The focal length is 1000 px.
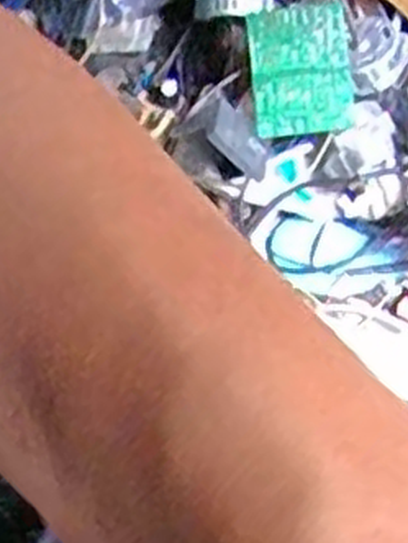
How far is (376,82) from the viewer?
98.4 cm

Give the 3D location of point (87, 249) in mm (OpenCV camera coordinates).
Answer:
(-21, -4, 182)

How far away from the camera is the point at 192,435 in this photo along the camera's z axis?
14.1 centimetres

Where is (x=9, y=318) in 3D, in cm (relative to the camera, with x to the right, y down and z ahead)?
(-3.6, 0.9, 18.9)

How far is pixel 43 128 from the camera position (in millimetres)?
210

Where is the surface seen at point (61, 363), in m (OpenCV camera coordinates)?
(-0.024, 0.016, 0.174)

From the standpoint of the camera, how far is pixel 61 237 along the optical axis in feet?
0.612

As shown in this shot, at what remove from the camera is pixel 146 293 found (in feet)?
0.551

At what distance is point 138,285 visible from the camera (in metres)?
0.170

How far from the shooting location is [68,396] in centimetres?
17.2

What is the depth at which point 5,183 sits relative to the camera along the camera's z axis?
0.662 feet

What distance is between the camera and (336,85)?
3.059 ft
